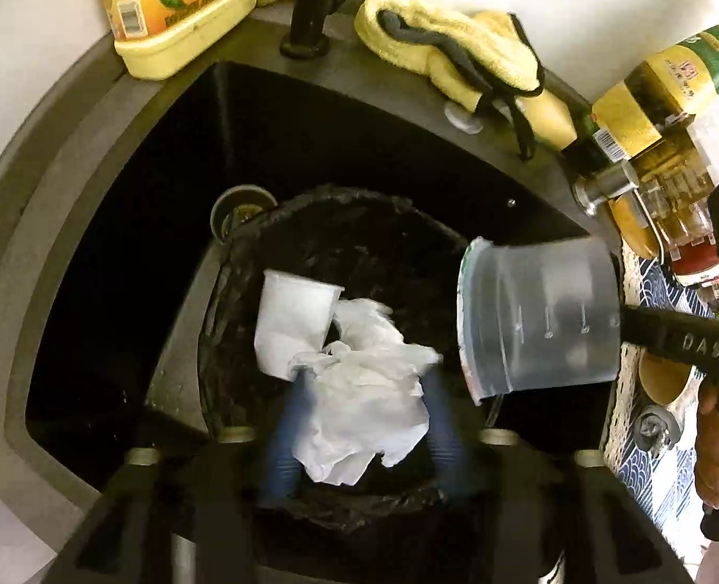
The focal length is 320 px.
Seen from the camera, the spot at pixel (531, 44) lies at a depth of 21.0 centimetres.
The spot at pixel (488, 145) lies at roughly 22.4 centimetres from the camera.
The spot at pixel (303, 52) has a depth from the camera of 20.0 centimetres.
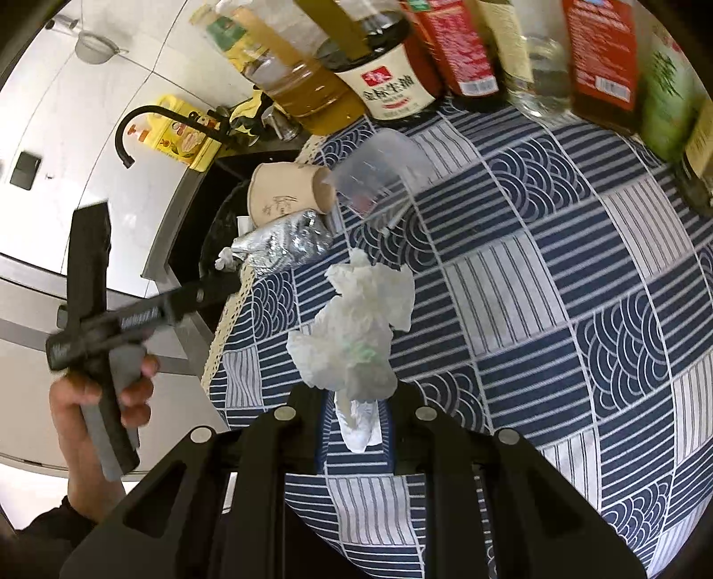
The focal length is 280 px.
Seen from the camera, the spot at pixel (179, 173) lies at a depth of 59.7 centimetres.
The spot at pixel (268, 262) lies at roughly 26.5 centimetres from the camera.
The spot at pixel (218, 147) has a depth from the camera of 58.5 centimetres.
